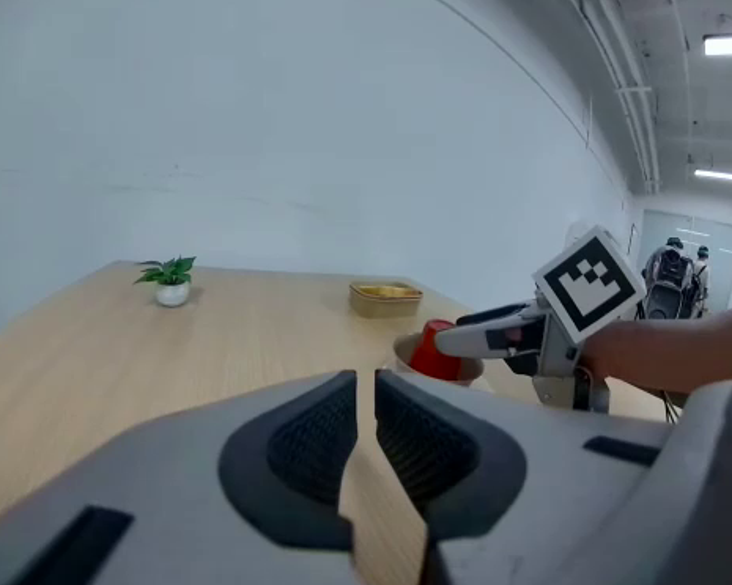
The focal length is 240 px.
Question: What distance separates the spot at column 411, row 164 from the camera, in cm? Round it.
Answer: Depth: 86 centimetres.

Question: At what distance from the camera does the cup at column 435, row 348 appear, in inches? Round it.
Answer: Roughly 10 inches.

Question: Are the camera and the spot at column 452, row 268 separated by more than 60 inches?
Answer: no

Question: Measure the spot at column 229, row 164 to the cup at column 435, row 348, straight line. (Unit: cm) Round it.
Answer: About 76 centimetres apart.

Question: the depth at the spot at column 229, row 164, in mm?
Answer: 604 millimetres.

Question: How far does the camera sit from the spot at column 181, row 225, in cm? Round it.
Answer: About 60 centimetres from the camera.

